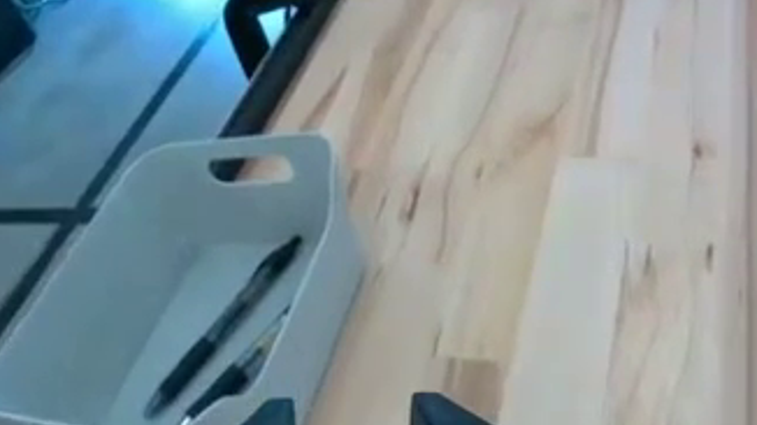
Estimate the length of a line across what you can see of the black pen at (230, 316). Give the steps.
True span ≈ 14.0 cm
Edge pixels: (150, 414), (297, 237)
Apparent span = √((297 - 150)² + (414 - 237)²) = 230 px
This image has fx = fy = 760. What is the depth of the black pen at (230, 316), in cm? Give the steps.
Distance = focal length × true span / apparent span = 760 × 14.0 / 230 = 46.3 cm
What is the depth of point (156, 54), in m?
2.918
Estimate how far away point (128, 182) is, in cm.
45.0
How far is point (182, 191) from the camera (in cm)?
46.9
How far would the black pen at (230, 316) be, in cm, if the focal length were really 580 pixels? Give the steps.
Distance = focal length × true span / apparent span = 580 × 14.0 / 230 = 35.3 cm
